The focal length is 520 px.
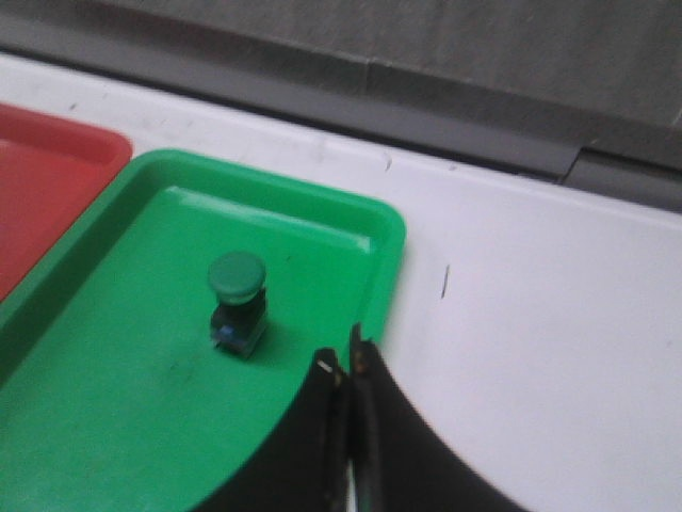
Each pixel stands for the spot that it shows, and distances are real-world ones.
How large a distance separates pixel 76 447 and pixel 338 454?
315 millimetres

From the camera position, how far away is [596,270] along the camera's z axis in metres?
0.481

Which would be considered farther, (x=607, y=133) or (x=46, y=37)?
(x=46, y=37)

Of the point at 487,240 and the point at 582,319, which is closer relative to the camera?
the point at 582,319

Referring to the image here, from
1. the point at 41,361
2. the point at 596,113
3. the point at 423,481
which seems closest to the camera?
the point at 423,481

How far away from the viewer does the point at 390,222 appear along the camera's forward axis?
1.499 feet

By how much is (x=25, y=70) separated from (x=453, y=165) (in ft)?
1.639

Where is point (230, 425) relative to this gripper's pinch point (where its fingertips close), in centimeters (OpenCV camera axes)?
(-7.3, 8.7, 23.0)

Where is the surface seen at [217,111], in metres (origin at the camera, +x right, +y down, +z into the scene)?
(-0.136, -0.149, 0.595)

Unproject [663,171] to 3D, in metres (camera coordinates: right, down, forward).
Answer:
(0.320, -0.071, 0.521)

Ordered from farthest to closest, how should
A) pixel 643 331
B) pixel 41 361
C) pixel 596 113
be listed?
pixel 596 113, pixel 643 331, pixel 41 361

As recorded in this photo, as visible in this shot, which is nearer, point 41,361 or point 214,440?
point 214,440

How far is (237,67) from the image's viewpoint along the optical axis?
0.558 metres

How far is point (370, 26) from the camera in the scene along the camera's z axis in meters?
0.554

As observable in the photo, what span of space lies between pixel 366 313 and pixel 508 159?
0.273 metres

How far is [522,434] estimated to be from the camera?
0.364m

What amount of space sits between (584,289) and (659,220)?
0.477 ft

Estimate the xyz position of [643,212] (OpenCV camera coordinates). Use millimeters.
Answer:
(313, -32, 542)

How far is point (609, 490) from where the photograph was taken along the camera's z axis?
34.3 centimetres

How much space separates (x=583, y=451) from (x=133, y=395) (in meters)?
0.306

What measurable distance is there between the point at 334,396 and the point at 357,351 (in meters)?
0.025

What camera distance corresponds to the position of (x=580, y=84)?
0.512 meters

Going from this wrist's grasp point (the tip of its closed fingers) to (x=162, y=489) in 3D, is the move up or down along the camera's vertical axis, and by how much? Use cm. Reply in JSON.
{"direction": "down", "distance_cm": 11.4}

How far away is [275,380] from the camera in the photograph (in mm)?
373

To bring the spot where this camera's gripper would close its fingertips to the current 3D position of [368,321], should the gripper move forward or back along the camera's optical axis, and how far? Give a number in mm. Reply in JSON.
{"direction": "forward", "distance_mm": 267}

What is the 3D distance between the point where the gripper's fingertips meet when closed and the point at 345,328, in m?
0.295

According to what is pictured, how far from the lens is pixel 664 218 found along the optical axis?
53.9cm
